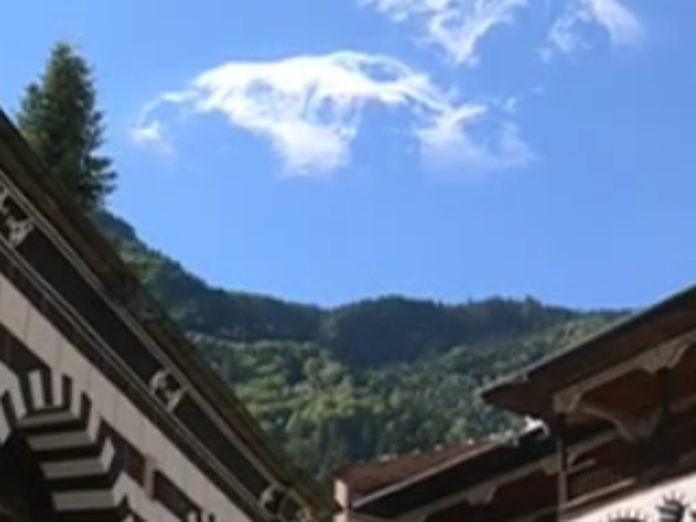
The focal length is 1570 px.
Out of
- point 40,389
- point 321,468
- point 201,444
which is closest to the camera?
point 40,389

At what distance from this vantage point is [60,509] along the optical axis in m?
12.4

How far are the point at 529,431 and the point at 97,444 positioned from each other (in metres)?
16.8

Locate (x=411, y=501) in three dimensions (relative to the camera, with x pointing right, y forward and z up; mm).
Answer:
(1254, 30963, -4756)

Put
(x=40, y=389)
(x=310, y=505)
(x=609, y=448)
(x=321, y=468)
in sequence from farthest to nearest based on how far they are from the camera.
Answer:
(x=321, y=468) → (x=609, y=448) → (x=310, y=505) → (x=40, y=389)

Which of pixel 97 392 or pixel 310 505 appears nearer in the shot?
pixel 97 392

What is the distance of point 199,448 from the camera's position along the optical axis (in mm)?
14605

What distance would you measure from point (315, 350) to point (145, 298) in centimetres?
6543

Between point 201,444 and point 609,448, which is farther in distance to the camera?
point 609,448

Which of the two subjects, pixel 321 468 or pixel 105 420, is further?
pixel 321 468

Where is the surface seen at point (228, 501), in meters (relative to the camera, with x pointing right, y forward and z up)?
(-1.18, 15.37, -2.36)

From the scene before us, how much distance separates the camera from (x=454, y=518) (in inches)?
1214

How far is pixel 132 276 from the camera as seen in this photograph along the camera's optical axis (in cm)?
1297

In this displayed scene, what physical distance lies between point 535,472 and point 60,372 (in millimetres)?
18007

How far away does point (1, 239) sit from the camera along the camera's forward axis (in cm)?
1106

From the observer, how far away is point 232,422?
1519 centimetres

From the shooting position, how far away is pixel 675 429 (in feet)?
80.3

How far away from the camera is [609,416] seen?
1010 inches

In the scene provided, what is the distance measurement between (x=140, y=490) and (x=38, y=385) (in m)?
1.99

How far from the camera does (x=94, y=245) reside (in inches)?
479

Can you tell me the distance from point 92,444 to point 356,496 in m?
20.2

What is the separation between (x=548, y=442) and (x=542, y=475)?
0.74 meters

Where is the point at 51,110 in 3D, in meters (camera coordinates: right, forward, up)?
(-6.73, 35.59, 3.42)
